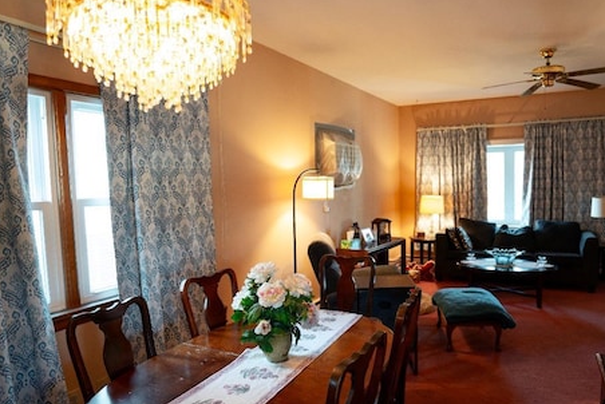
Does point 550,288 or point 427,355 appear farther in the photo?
point 550,288

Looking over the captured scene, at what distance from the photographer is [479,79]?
5007 mm

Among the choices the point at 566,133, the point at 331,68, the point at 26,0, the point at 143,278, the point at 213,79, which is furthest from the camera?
the point at 566,133

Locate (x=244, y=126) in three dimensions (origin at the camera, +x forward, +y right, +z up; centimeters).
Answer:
(370, -49, 66)

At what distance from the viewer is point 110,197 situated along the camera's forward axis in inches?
104

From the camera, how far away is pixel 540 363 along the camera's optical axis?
3057mm

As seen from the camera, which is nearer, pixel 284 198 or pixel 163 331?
pixel 163 331

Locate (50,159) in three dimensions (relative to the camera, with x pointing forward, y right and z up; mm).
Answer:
(2503, -1394, 232)

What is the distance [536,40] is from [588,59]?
1.05 m

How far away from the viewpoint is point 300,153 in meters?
4.43

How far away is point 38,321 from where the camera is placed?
2235mm

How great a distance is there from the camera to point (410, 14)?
3049 millimetres

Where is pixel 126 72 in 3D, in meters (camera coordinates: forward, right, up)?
(1.76, -0.69, 0.51)

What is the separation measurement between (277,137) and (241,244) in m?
1.13

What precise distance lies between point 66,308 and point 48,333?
1.01 feet

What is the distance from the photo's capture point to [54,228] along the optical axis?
98.8 inches

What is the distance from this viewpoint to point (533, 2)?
278 cm

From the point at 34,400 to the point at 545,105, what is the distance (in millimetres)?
6608

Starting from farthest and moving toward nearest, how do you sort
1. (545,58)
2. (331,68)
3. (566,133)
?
1. (566,133)
2. (331,68)
3. (545,58)

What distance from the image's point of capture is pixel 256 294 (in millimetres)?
1751

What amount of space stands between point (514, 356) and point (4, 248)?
3.53m

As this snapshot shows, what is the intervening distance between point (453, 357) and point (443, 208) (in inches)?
138
